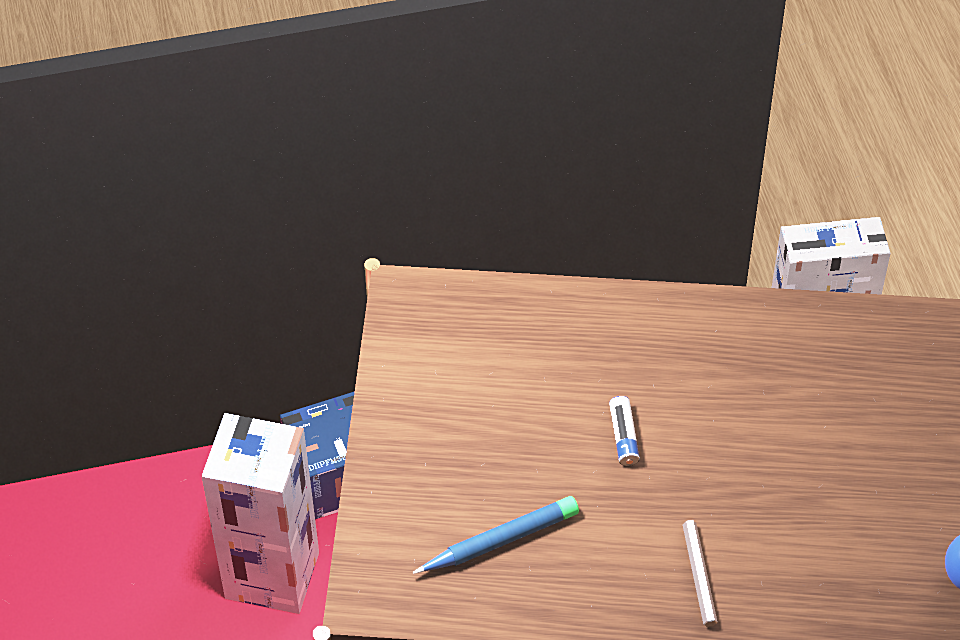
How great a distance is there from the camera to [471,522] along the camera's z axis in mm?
1584

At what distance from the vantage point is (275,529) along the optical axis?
1.873 metres

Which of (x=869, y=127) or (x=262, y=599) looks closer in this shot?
(x=262, y=599)

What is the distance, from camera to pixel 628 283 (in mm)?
1705

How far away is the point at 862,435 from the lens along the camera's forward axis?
1624 millimetres

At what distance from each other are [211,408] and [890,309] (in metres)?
1.129

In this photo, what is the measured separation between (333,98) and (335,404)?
0.383m

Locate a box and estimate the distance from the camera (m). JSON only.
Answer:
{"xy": [261, 512], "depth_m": 1.856}

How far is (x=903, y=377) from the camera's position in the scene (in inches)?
65.08

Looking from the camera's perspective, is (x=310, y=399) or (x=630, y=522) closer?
(x=630, y=522)

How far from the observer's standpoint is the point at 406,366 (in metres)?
1.662

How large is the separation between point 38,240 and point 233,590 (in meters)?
0.535

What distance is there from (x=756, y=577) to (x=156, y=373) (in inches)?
45.16

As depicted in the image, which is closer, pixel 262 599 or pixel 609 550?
pixel 609 550

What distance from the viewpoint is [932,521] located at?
5.190 ft

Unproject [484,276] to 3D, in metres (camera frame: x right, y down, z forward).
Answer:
(0.003, -0.032, 1.710)

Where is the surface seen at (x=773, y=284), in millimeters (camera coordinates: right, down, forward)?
(260, -31, 2060)

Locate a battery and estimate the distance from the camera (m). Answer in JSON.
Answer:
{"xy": [624, 431], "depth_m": 1.610}

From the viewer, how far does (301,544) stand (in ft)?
6.345
